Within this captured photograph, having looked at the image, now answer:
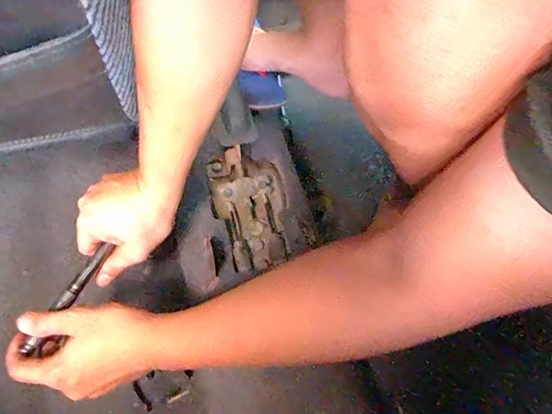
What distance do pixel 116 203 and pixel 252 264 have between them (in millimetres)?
175

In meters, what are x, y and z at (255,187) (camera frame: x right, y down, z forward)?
(-0.027, -0.025, 0.515)

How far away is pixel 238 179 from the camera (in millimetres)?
513

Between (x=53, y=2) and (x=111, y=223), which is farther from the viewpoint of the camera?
(x=111, y=223)

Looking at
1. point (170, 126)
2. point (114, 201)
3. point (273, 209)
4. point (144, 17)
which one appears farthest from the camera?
point (273, 209)

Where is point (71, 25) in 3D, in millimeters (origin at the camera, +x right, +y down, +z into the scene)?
(-128, -113, 241)

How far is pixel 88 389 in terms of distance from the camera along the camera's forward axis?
0.360m

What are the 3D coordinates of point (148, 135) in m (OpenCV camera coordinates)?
(-0.117, -0.065, 0.360)

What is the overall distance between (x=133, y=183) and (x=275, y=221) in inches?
7.44

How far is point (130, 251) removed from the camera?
1.358 ft

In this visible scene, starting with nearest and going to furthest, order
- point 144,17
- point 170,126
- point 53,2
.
1. point 53,2
2. point 144,17
3. point 170,126

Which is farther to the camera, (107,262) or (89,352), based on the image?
(107,262)

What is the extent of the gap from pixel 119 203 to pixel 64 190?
10.40 inches

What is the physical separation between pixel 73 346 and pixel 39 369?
3.7cm

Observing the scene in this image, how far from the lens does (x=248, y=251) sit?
1.604ft

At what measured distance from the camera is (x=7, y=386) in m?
0.494

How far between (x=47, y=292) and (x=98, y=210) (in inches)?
10.33

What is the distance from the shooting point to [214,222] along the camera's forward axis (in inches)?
19.51

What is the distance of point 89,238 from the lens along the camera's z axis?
15.85 inches

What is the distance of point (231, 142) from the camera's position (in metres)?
0.486

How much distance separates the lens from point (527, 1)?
0.165m

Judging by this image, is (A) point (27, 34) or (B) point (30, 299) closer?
(A) point (27, 34)

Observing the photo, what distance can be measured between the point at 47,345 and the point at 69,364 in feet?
0.208
